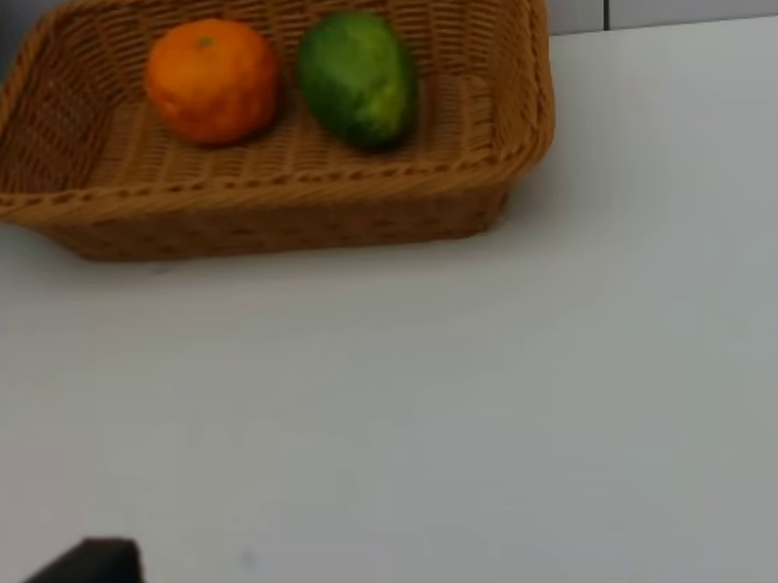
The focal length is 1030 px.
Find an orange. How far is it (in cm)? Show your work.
Location: (211, 79)
Edges: (146, 82), (277, 82)
Size in pixels = 277 − 146 = 131 px
Physical size ≈ 7.2 cm
Distance from the camera = focal length × physical size / size in pixels = 1030 × 7.2 / 131 = 56.6 cm
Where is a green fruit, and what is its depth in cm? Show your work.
Location: (358, 76)
Edges: (358, 12), (358, 146)
Size in pixels = 146 − 12 = 134 px
Physical size ≈ 7.6 cm
Distance from the camera = focal length × physical size / size in pixels = 1030 × 7.6 / 134 = 58.4 cm
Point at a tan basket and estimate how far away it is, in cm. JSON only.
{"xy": [74, 158], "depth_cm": 58.8}
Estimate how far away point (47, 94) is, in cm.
57.3
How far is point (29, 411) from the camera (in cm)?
48.0
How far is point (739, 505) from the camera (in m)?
0.413
